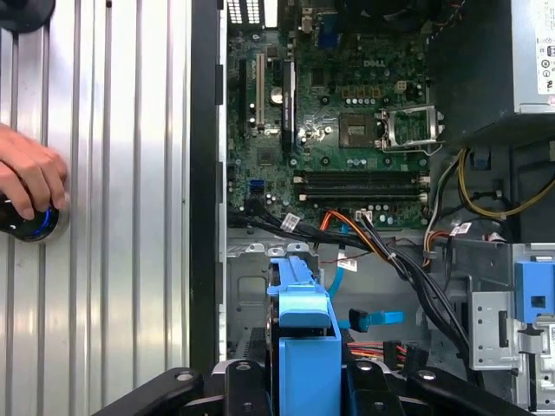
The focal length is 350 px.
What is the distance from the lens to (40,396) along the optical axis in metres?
0.421

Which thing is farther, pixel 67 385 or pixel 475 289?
pixel 67 385

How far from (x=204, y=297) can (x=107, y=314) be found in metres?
0.243

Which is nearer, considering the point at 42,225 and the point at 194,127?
the point at 194,127

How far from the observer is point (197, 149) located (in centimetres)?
25.8

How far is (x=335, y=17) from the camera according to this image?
390 millimetres

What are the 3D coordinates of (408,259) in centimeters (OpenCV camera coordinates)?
(13.7, 4.9, 35.4)

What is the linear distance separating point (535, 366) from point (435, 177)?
224 mm

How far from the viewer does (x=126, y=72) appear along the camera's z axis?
43.9 centimetres

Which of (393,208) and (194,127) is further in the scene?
(393,208)

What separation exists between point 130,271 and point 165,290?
5.0cm

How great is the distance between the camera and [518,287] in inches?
10.38

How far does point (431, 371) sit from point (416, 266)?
0.258m

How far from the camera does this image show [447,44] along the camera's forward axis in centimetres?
38.2

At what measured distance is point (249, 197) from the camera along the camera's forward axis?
40.9 cm

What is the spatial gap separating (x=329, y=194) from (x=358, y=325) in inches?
7.88

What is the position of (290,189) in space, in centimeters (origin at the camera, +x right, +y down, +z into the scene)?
(1.9, -2.7, 41.2)

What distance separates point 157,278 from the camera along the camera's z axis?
0.428m

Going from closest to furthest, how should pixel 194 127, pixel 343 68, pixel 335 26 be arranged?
pixel 194 127 → pixel 335 26 → pixel 343 68

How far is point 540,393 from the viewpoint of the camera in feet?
0.891

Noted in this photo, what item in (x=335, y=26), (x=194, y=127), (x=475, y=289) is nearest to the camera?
(x=194, y=127)

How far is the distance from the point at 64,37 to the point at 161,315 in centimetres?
37.8

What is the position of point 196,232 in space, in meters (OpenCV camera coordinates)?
(-0.058, 0.015, 0.255)
